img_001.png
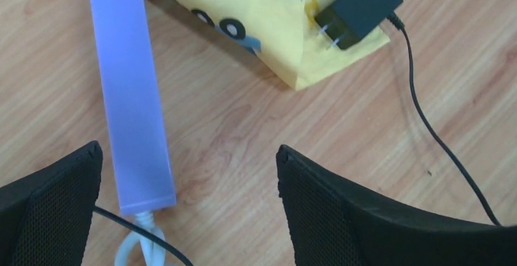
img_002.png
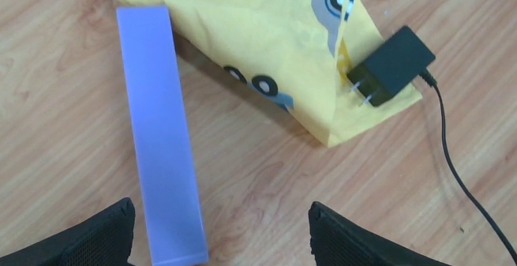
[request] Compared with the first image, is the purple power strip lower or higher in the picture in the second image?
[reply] lower
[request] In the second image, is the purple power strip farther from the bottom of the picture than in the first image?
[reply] no
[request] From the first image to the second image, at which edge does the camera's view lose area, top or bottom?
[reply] bottom
